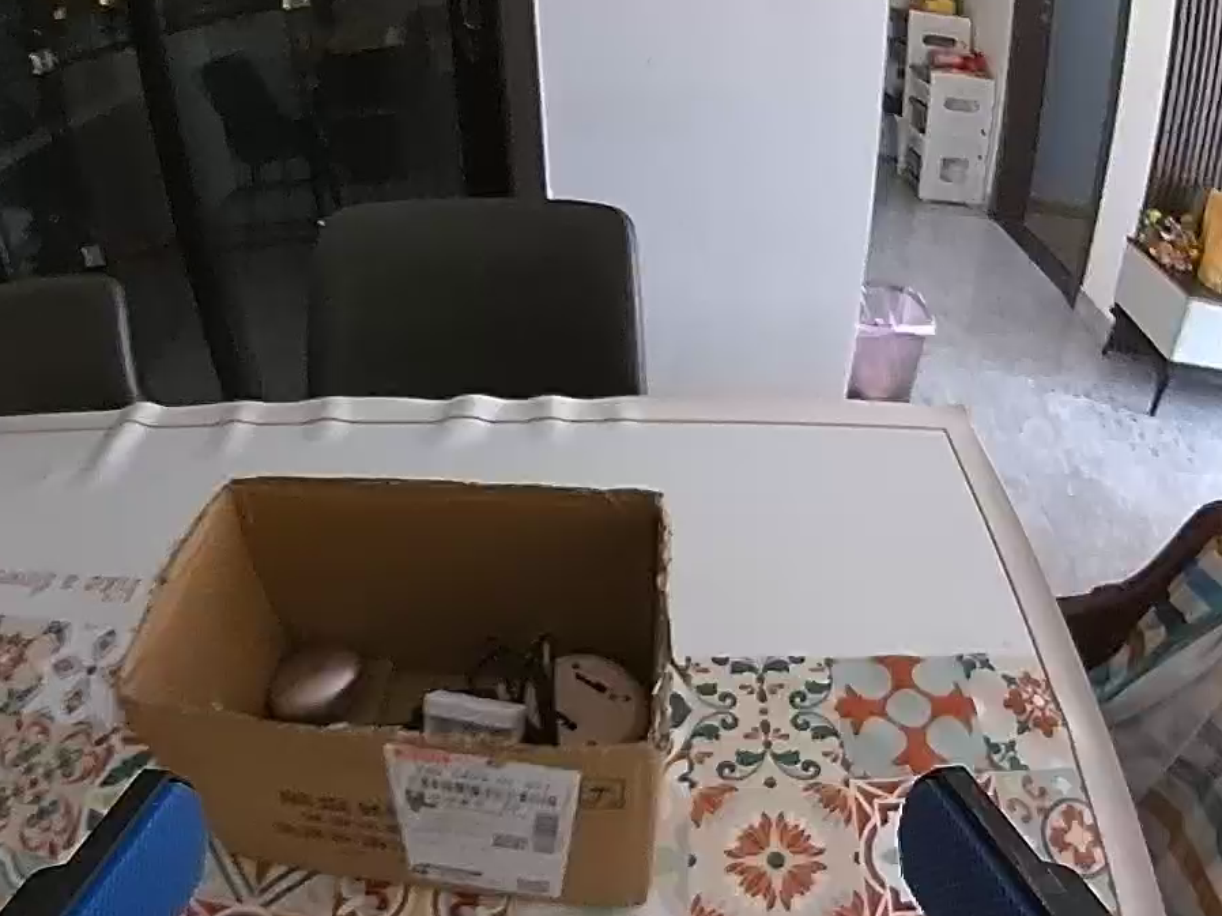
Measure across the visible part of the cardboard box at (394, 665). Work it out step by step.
True size ≈ 19.7 cm
Opposite edges: (384, 879), (403, 481)
Size in the image = √((403 − 384)² + (879 − 481)²) = 398 px
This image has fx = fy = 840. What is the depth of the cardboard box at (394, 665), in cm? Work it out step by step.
Distance = focal length × true size / size in the image = 840 × 19.7 / 398 = 41.6 cm
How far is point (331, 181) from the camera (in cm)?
153.8
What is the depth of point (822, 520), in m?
0.596
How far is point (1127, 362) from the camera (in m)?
2.159
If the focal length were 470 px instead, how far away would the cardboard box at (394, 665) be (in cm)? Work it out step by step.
Distance = focal length × true size / size in the image = 470 × 19.7 / 398 = 23.3 cm
